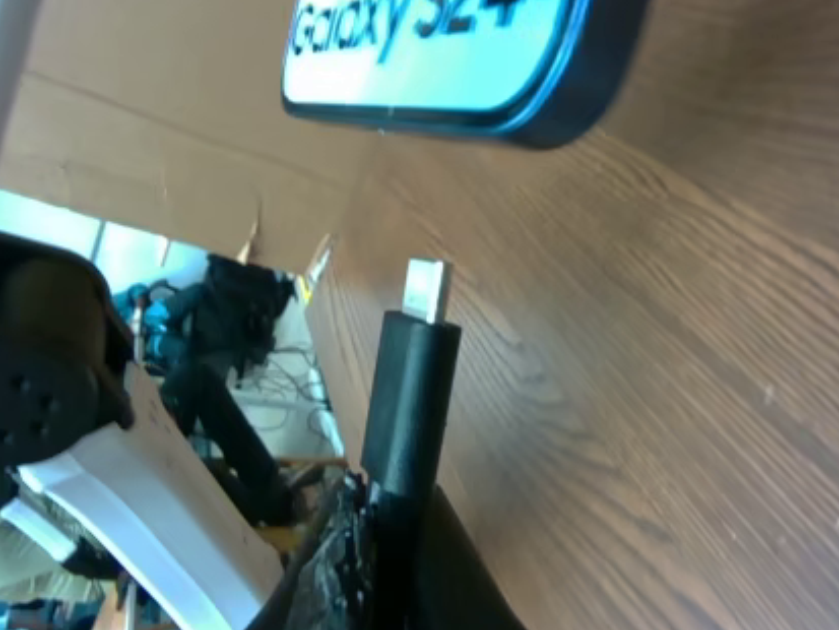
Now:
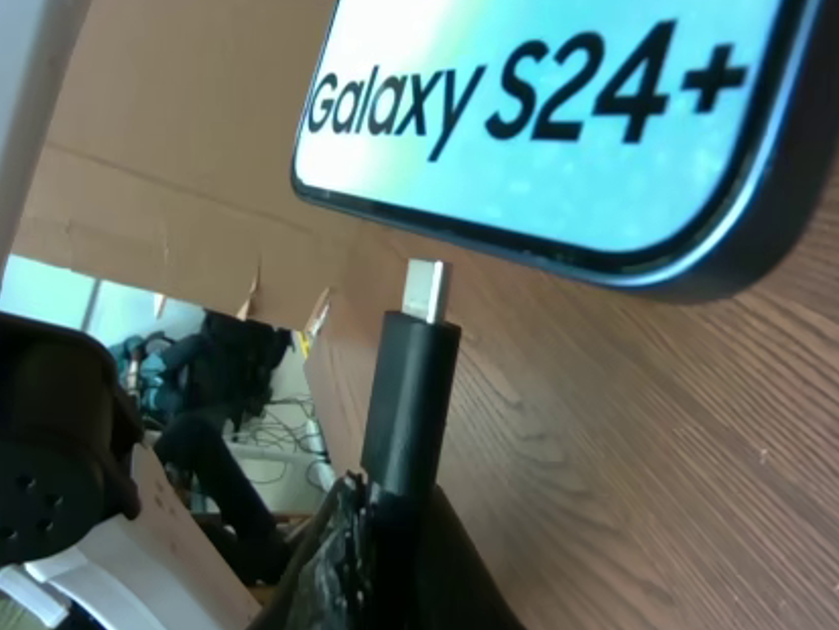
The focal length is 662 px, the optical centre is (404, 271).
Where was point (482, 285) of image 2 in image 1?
[484, 228]
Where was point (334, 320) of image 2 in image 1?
[335, 265]
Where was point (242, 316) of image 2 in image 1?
[243, 259]
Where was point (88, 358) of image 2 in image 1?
[80, 275]
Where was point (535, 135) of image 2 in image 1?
moved
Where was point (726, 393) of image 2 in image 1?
[732, 332]
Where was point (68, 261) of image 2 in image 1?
[65, 199]
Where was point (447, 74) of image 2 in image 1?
moved
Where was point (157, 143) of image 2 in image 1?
[154, 79]
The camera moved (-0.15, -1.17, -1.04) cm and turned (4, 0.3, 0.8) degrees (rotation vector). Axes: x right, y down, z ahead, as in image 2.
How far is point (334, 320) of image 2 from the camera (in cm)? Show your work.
Same point in image 1: (335, 265)
Lens distortion: small
With the camera's turn undone = (335, 265) rotated by (-4, -0.3, -0.8) degrees = (332, 312)
Shift in y = 312 − 320 = -8 px, too small to triangulate
Depth by eye ≈ 88.3 cm
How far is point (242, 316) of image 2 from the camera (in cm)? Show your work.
Same point in image 1: (243, 259)
Lens distortion: small
With the camera's turn undone = (243, 259) rotated by (-4, -0.3, -0.8) degrees = (239, 308)
Shift in y = 308 − 316 = -8 px, too small to triangulate
Depth by eye ≈ 89.1 cm
